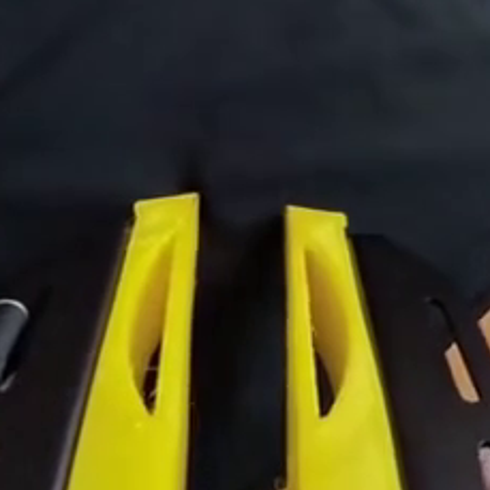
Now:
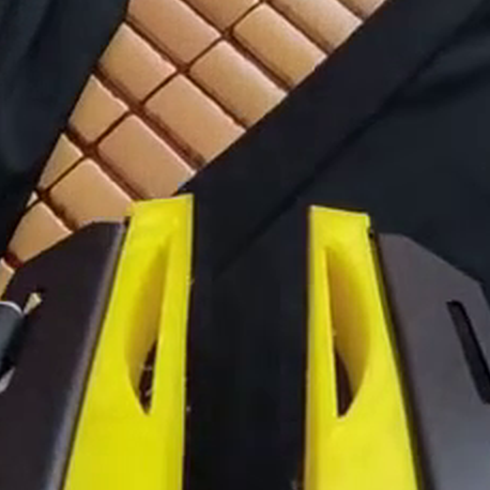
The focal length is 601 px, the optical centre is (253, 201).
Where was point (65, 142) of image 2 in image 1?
out of view
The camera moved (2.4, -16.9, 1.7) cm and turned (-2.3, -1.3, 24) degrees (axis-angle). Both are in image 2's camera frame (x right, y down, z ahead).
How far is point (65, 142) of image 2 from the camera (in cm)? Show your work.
Same point in image 1: out of view, so can't triangulate
Depth: about 23.0 cm
